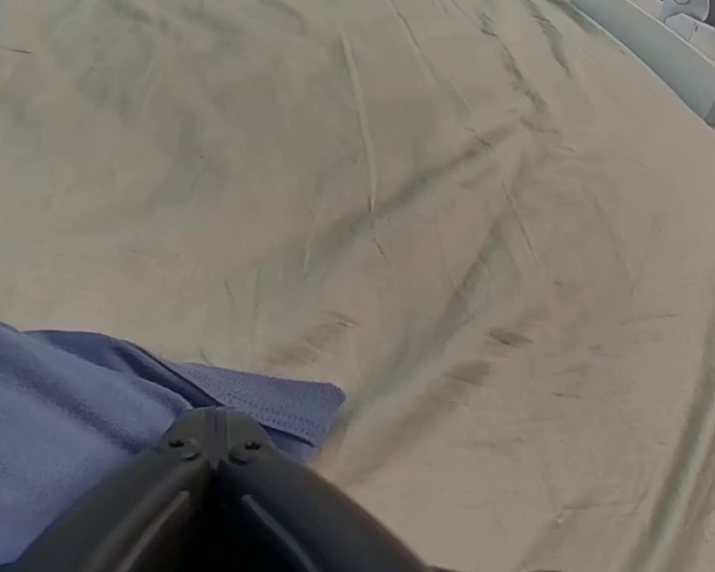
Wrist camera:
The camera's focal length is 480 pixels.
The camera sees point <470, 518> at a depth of 13.7 centimetres.
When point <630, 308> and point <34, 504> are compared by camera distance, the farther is point <630, 308>.
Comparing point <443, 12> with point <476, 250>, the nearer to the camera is point <476, 250>.
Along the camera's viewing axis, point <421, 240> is 20.5 centimetres out.
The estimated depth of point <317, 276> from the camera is 17.7 centimetres.
